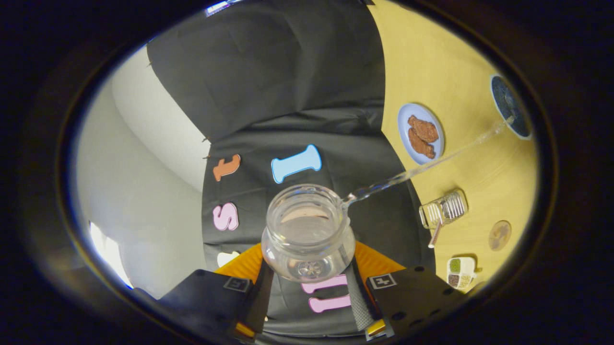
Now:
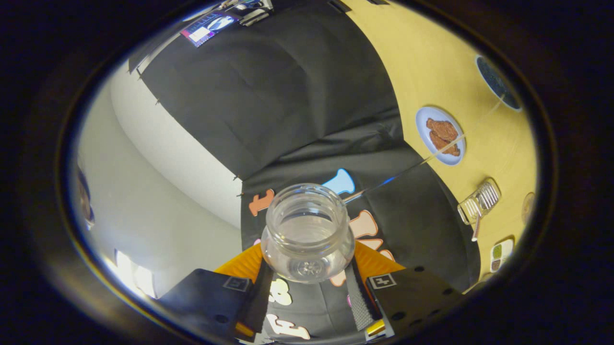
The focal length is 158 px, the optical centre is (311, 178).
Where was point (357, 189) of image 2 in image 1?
[323, 168]
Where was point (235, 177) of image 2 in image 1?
[204, 139]
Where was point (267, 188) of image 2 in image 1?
[234, 153]
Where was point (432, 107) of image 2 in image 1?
[420, 106]
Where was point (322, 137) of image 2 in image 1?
[299, 111]
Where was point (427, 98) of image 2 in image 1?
[417, 97]
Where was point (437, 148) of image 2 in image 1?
[412, 146]
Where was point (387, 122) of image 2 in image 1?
[369, 110]
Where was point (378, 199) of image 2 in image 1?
[343, 182]
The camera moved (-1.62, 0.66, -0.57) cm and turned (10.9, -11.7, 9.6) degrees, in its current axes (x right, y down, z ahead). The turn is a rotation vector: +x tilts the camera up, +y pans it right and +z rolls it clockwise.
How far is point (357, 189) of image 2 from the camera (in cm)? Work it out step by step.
Same point in image 1: (323, 168)
Lens distortion: small
With the camera's turn undone = (323, 168) rotated by (-10.9, 11.7, -9.6) degrees = (357, 194)
Parallax in y = 194 - 189 = 5 px, too small to triangulate
Estimated depth ≈ 78.8 cm
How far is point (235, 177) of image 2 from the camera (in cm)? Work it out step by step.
Same point in image 1: (204, 139)
Lens distortion: too large to triangulate
Estimated depth ≈ 148.4 cm
